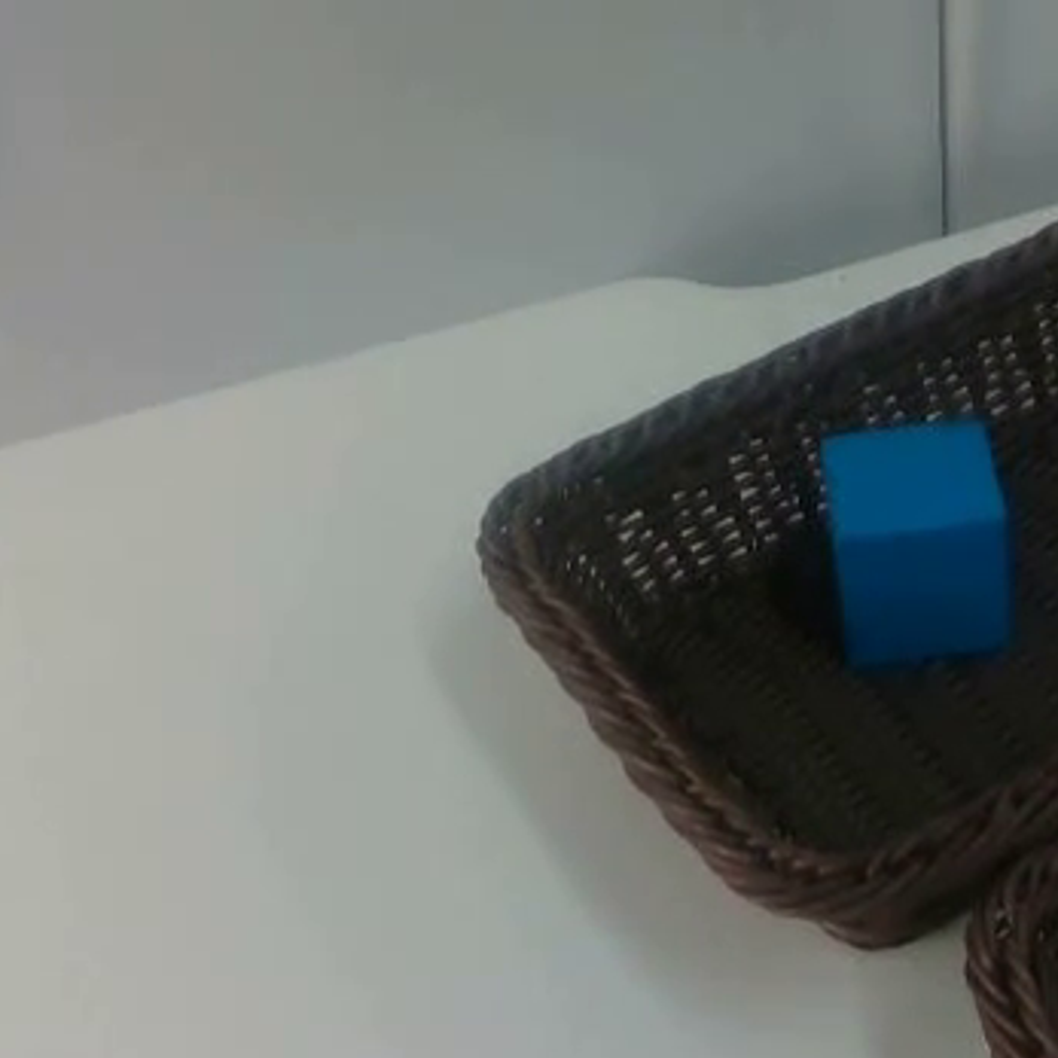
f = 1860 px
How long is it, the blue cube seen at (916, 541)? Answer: 7.0 centimetres
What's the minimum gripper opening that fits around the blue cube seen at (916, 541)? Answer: 4.9 centimetres
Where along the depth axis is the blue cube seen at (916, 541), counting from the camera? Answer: 52.2 centimetres
